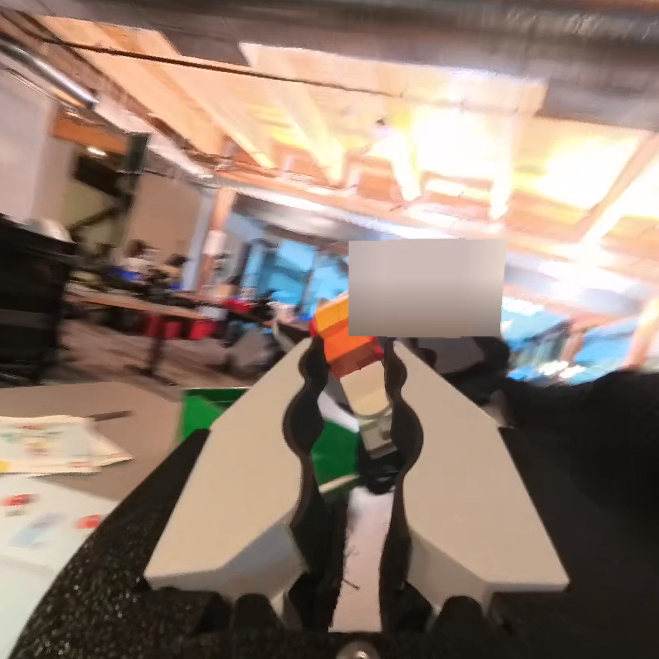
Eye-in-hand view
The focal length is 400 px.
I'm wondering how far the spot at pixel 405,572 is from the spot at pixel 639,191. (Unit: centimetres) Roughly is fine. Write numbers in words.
Five hundred eight centimetres
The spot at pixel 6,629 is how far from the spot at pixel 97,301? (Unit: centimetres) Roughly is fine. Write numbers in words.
Two hundred eighty-two centimetres
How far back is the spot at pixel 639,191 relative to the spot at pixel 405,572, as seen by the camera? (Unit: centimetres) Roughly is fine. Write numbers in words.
Three hundred eighty-nine centimetres
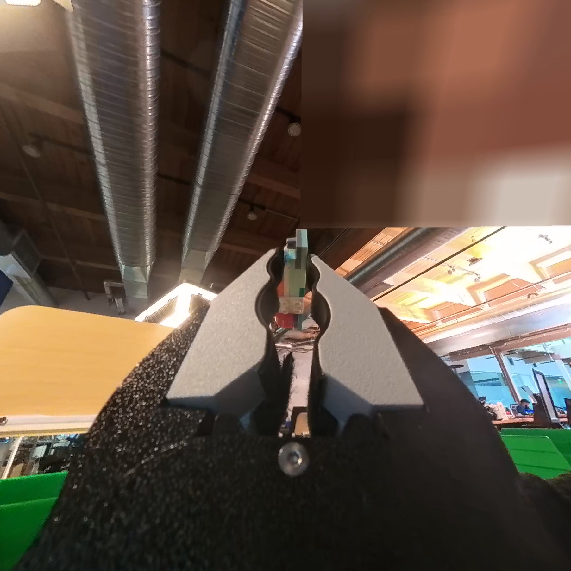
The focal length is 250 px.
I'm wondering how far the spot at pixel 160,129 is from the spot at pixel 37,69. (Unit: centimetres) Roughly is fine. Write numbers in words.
Eighty-seven centimetres
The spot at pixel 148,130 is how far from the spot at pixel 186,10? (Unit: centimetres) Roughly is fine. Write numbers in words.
Eighty-eight centimetres
